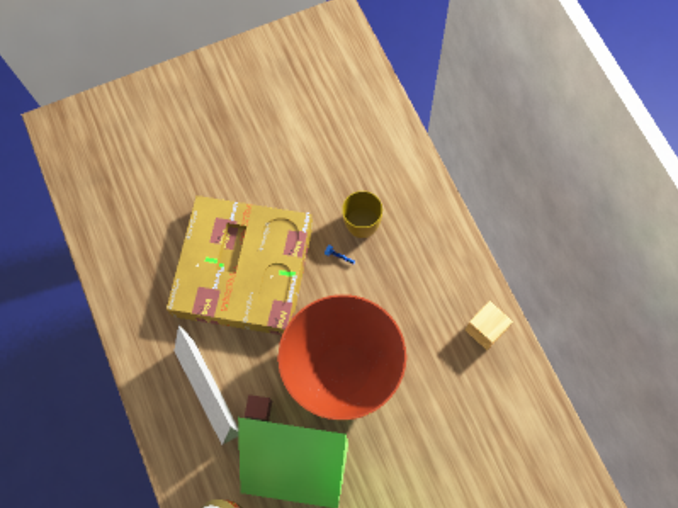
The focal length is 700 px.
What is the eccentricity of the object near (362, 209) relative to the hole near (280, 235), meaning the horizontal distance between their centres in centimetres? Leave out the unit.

11.5

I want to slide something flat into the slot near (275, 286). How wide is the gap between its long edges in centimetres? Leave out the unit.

3.7

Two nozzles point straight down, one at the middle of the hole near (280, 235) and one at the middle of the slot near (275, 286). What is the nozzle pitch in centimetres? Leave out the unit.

7.2

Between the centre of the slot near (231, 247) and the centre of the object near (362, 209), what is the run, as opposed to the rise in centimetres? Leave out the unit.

18.2

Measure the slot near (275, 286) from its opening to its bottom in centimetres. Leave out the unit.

0.4

